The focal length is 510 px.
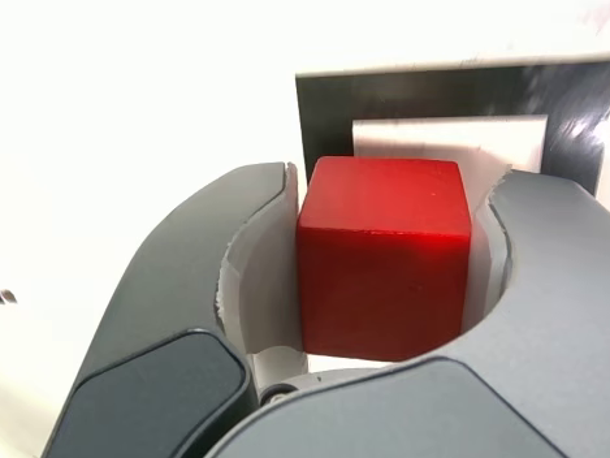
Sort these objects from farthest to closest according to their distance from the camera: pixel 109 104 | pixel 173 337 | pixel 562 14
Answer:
1. pixel 109 104
2. pixel 562 14
3. pixel 173 337

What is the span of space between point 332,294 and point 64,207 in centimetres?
15.1

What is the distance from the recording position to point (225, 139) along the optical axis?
18.5 centimetres

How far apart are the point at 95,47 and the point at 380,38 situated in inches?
3.93

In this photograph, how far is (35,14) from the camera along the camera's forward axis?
0.573ft

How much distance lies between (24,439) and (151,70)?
279mm

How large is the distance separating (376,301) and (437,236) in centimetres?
2.1

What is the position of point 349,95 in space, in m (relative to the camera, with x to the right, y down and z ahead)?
(0.015, -0.044, 0.167)

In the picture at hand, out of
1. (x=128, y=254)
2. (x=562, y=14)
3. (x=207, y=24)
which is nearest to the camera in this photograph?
(x=562, y=14)

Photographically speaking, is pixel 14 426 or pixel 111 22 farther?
pixel 14 426

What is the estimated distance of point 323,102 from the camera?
0.559ft

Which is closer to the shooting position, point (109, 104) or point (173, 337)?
point (173, 337)

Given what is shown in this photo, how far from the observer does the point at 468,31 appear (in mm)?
150

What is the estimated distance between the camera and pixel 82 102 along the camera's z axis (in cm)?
18.9

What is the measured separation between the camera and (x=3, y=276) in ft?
0.822

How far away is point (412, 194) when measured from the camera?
0.125 m

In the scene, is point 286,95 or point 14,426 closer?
point 286,95

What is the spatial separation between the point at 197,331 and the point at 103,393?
1.5 cm

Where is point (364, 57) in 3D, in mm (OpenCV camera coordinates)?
(19, -54, 160)

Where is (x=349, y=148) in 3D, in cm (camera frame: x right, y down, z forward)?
(1.5, -2.8, 17.7)

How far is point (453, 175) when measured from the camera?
0.438ft

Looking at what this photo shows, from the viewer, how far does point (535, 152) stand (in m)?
0.165

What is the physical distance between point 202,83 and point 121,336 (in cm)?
12.1
